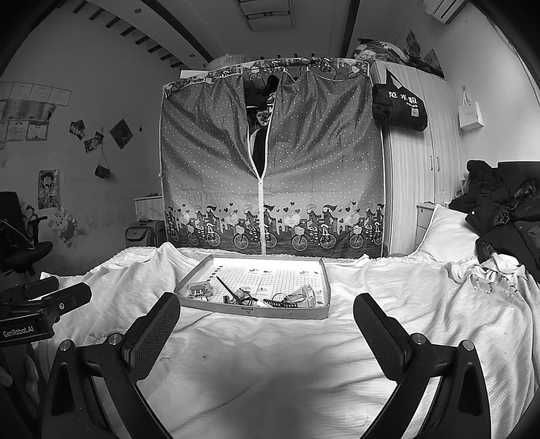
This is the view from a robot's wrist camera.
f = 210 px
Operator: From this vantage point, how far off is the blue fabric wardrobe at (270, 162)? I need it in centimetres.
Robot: 121.3 centimeters.
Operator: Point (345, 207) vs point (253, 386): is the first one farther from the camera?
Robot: Yes.
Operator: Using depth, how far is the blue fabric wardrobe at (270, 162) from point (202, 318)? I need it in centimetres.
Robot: 104.0 centimeters.
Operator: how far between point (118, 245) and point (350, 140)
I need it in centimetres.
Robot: 262.0 centimeters.
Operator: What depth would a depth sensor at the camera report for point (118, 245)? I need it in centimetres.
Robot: 207.3 centimeters.
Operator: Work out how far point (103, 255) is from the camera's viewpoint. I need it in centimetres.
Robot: 184.2 centimeters.
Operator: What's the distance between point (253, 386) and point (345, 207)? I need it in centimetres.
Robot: 110.8 centimeters.
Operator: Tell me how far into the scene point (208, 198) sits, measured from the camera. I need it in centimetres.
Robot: 129.9 centimeters.
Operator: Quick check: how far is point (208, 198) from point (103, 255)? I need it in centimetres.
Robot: 166.5 centimeters.
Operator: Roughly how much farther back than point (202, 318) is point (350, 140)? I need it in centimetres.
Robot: 67.0 centimeters.
